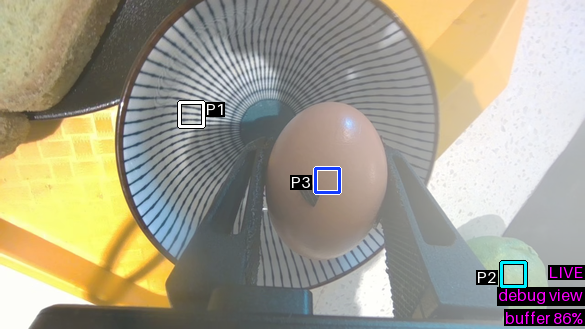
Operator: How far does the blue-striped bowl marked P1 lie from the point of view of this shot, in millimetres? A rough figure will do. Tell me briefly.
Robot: Looks like 114 mm.
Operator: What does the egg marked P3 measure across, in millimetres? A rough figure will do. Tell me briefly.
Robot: About 40 mm.
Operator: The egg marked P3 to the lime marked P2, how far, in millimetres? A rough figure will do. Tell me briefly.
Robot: Around 173 mm.
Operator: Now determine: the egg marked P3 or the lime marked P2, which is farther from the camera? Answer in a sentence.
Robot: It would be the lime.
